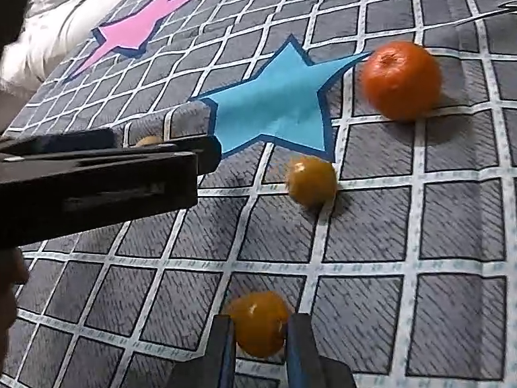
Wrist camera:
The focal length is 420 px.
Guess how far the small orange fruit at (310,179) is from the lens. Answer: That's 174 mm.
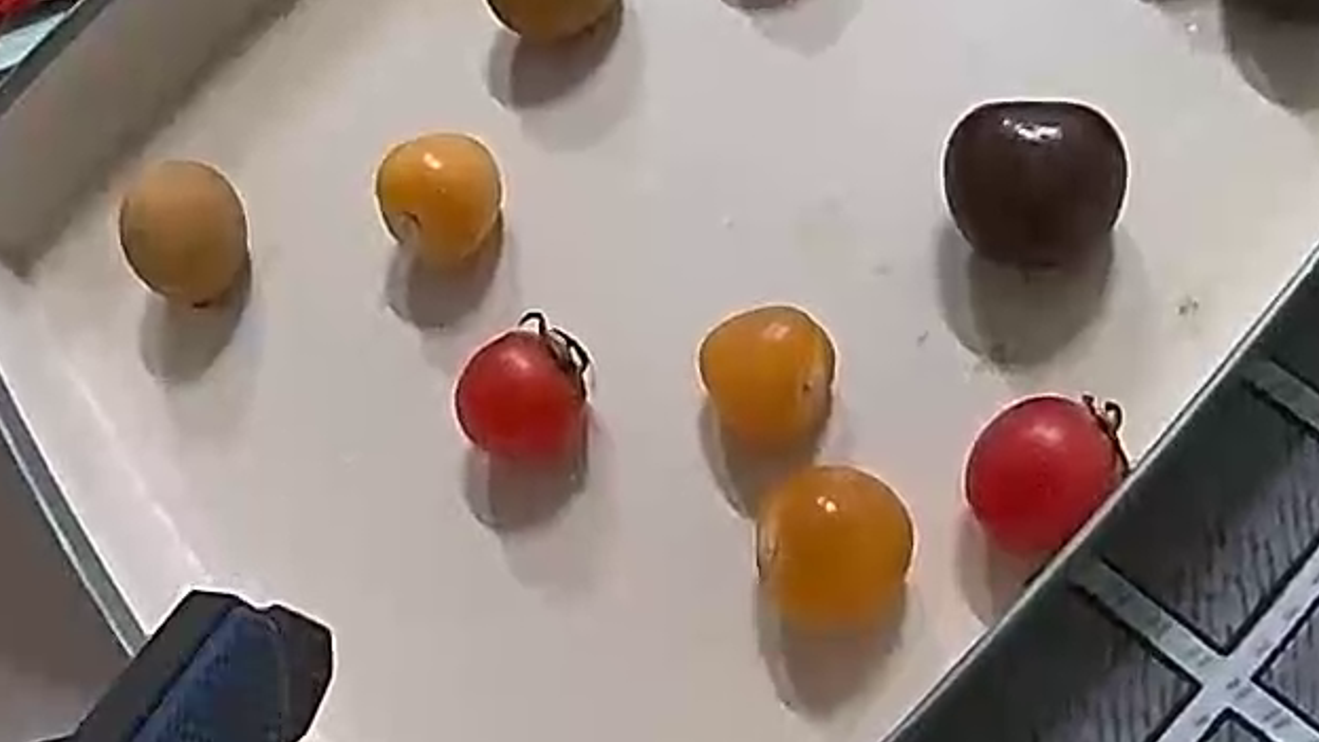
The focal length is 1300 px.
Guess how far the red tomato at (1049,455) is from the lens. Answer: That's 180 mm.
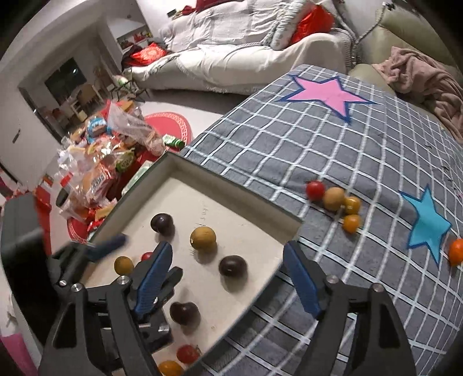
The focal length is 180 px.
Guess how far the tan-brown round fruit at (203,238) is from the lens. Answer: That's 173 mm.
